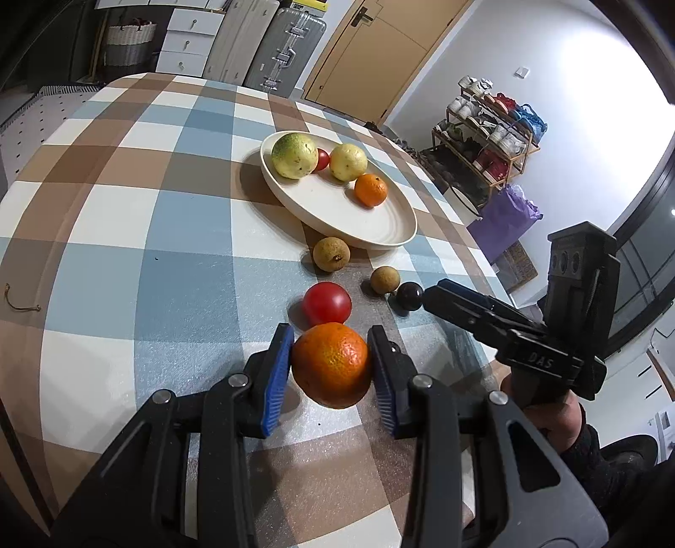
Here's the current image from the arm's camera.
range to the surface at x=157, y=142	208 mm
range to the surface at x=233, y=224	196 mm
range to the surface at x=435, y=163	1626 mm
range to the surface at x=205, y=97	319 mm
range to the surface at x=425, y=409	64 mm
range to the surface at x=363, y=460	127 mm
